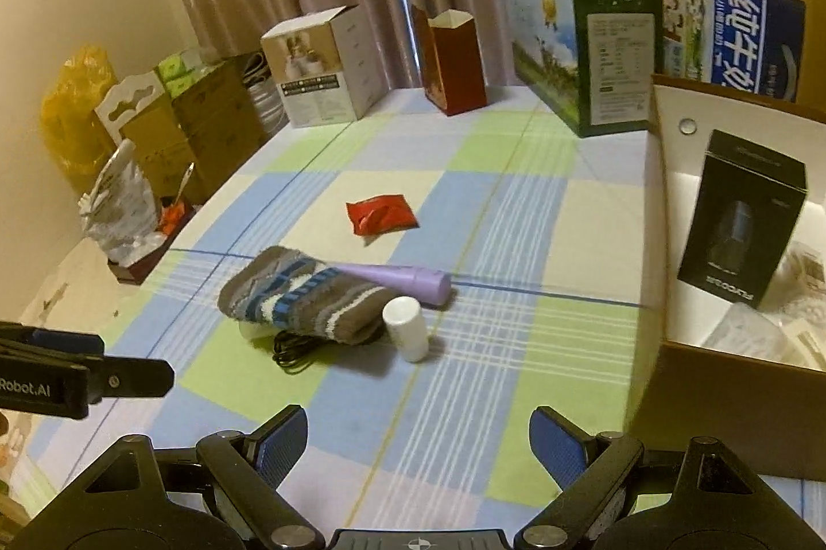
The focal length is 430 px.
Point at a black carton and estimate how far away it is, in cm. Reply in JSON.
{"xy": [752, 188], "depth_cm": 21.0}
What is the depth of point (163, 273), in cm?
48.7
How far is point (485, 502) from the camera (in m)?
0.241
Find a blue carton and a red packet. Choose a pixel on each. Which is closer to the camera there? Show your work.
Blue carton: at (727, 32), depth ~ 33.5 cm
Red packet: at (379, 214), depth ~ 42.1 cm
Compare the depths: 33.5 < 42.1
Closer: blue carton
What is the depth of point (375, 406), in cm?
30.5
